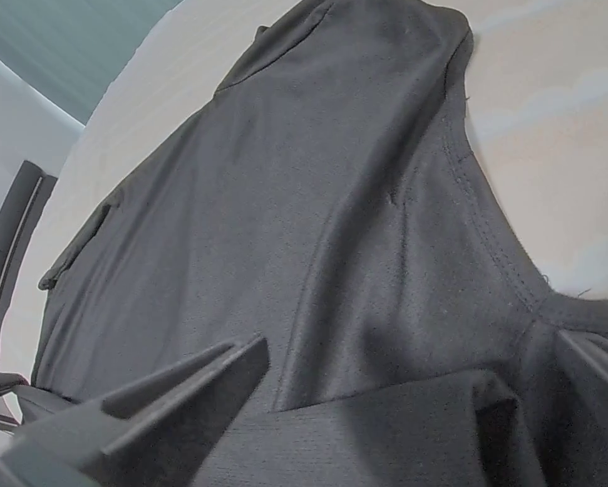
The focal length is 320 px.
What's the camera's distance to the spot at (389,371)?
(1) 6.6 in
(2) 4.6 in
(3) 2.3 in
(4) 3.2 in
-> (2) 4.6 in
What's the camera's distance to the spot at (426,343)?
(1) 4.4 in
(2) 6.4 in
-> (1) 4.4 in
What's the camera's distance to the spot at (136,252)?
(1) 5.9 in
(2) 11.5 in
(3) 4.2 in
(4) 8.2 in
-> (2) 11.5 in
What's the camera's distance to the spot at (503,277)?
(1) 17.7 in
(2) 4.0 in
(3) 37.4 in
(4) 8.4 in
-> (2) 4.0 in
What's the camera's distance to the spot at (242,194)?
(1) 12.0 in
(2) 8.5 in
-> (2) 8.5 in
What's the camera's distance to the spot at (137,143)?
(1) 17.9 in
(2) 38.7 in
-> (1) 17.9 in
